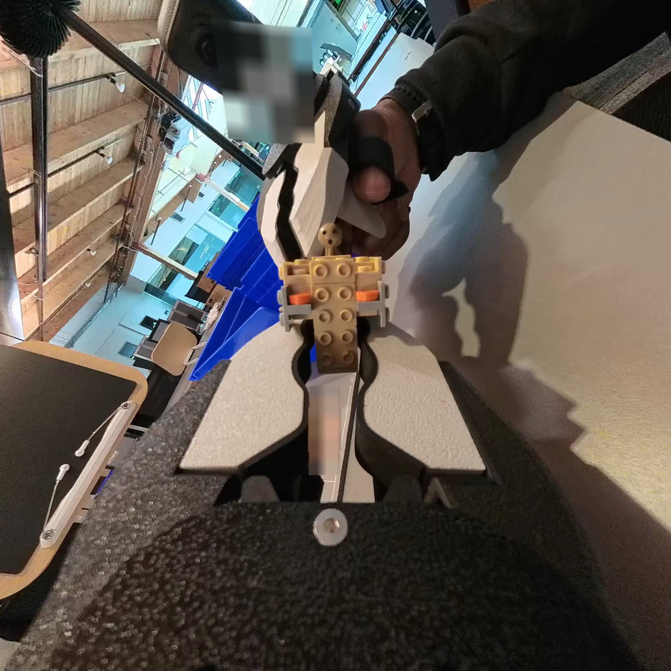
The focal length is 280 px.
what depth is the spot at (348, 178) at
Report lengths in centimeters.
15.9 cm
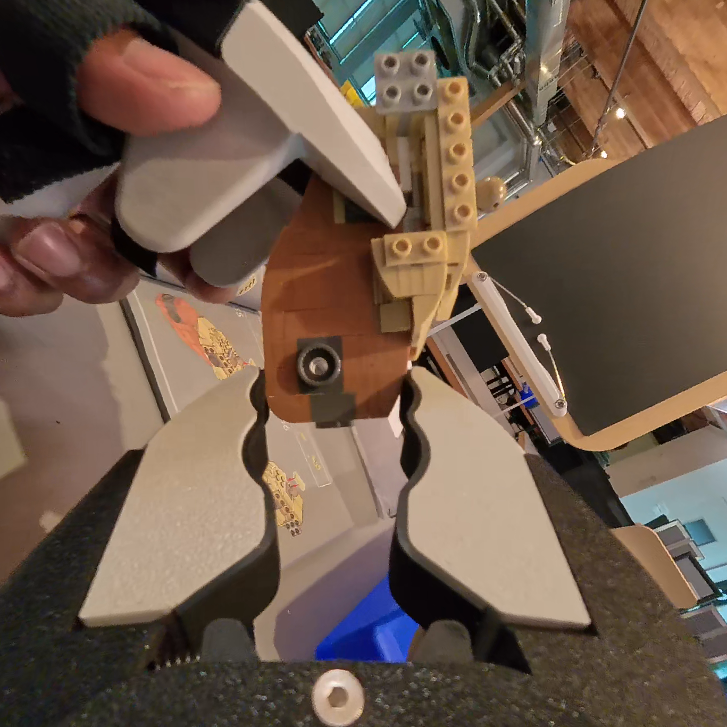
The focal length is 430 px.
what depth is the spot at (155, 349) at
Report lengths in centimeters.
22.7 cm
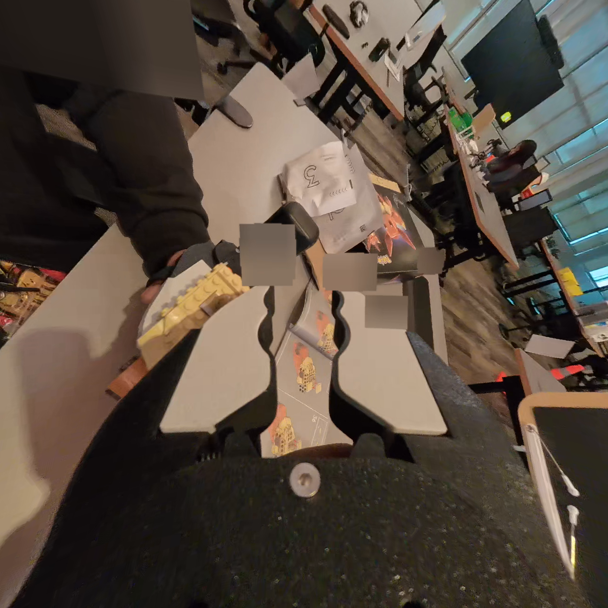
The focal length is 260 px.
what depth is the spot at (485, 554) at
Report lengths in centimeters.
4.1 cm
